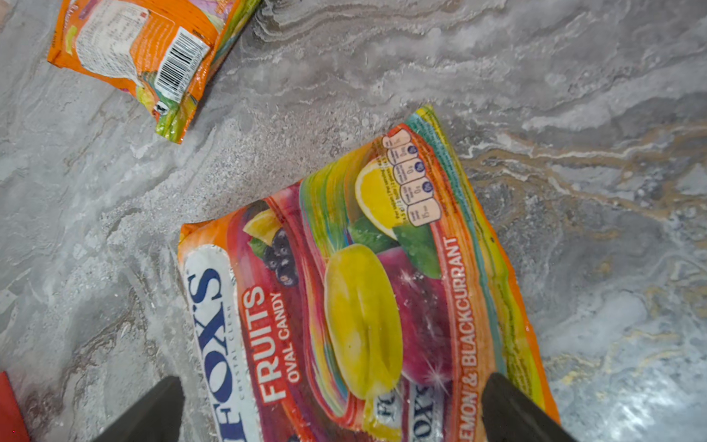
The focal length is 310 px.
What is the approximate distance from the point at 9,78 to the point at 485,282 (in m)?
0.448

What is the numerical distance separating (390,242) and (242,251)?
70mm

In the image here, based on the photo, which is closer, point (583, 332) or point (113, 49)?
point (583, 332)

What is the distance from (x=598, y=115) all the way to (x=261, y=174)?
0.158m

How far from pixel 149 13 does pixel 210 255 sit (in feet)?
0.452

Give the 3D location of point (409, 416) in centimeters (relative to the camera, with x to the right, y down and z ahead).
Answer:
(2.0, 6.8, 11.7)

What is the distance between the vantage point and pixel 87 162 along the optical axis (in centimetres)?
22.9

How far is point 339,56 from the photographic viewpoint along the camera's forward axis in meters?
0.167

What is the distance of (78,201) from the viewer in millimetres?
228

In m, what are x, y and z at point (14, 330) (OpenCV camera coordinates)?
(-0.290, 0.088, 0.244)

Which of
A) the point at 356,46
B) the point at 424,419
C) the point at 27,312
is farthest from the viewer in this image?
the point at 27,312

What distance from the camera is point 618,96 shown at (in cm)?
12.7

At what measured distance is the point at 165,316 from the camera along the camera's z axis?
0.192m

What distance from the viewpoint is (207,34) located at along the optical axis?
0.166 m

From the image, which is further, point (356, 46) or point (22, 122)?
point (22, 122)

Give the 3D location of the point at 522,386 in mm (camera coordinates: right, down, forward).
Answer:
(59, 55, 116)

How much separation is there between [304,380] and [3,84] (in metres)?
0.412

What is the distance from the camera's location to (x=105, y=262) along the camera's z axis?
0.700 feet

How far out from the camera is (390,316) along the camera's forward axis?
0.121 m

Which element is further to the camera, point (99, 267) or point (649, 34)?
point (99, 267)

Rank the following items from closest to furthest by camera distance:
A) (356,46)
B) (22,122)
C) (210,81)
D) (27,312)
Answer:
(356,46)
(210,81)
(27,312)
(22,122)

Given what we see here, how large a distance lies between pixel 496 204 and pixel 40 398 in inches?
13.65

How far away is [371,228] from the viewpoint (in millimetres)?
126
